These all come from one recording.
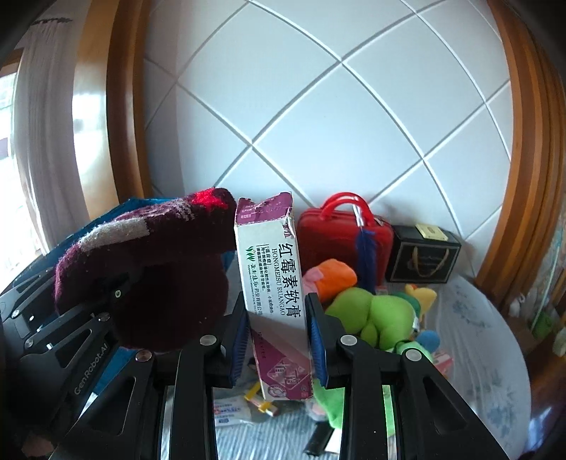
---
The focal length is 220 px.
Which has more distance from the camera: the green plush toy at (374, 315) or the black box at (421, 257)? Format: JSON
{"estimate": "black box"}
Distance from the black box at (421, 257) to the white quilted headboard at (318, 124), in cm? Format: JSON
{"estimate_cm": 56.1}
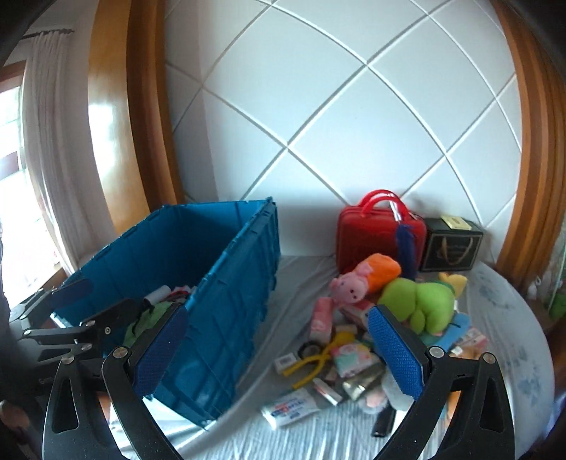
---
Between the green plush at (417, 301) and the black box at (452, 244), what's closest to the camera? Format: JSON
{"estimate": "green plush"}
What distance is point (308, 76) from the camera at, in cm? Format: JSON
{"estimate_cm": 56.3}
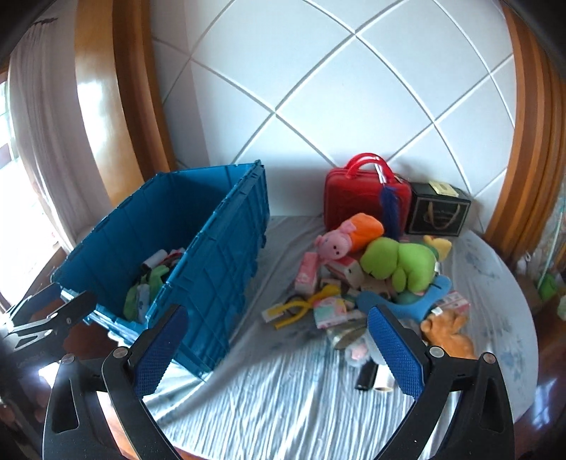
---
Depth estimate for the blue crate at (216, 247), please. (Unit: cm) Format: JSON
{"estimate_cm": 36.2}
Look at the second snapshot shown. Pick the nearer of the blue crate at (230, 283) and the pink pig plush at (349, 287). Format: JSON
{"estimate": "blue crate"}
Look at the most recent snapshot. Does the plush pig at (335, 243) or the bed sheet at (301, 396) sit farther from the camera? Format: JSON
{"estimate": "plush pig"}
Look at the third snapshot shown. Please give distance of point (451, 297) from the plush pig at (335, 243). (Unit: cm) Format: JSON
{"estimate_cm": 37.4}
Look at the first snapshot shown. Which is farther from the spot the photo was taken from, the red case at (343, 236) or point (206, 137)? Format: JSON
{"estimate": "point (206, 137)"}
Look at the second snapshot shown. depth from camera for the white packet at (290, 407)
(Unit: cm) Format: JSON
{"estimate_cm": 35.8}
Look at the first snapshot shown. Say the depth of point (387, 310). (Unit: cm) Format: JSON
{"estimate_cm": 39.6}
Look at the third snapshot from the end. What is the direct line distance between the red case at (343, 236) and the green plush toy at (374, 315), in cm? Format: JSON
{"estimate_cm": 24.9}
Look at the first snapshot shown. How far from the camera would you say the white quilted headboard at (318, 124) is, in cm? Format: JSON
{"estimate_cm": 61.2}
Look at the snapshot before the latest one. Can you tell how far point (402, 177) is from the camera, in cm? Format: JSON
{"estimate_cm": 66.8}
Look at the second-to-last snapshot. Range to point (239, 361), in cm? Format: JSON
{"estimate_cm": 36.2}
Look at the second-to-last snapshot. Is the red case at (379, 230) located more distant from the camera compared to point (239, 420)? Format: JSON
{"estimate": true}
